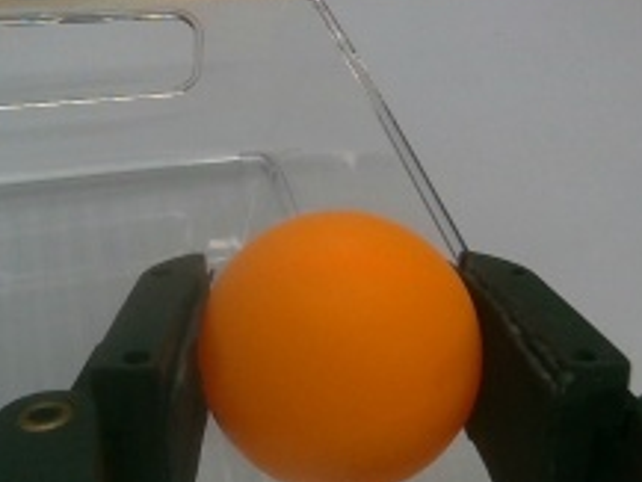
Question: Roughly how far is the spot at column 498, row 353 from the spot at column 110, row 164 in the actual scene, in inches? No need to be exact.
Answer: Estimated: 8 inches.

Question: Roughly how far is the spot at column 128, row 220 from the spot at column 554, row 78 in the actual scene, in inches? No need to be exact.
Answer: Estimated: 9 inches.

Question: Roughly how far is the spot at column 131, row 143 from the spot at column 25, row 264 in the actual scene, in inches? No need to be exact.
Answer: Estimated: 3 inches.

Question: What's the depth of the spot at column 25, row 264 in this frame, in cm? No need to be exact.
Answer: It's 21 centimeters away.

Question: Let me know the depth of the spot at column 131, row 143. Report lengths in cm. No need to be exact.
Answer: It's about 26 centimeters away.

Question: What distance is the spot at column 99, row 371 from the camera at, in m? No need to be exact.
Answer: It's about 0.06 meters away.

